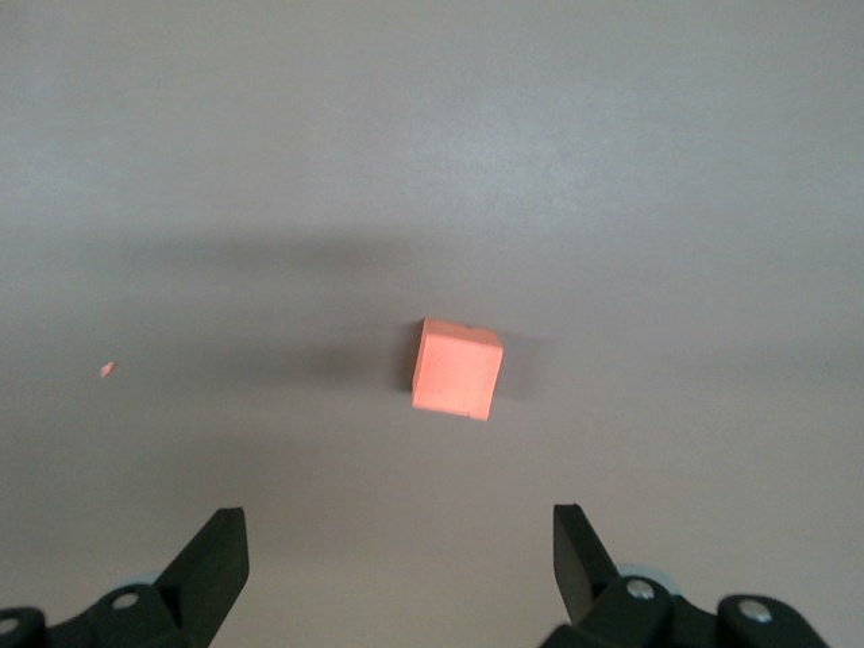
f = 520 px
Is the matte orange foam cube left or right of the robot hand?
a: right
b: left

a

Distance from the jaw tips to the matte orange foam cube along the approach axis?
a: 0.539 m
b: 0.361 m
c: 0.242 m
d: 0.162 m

c

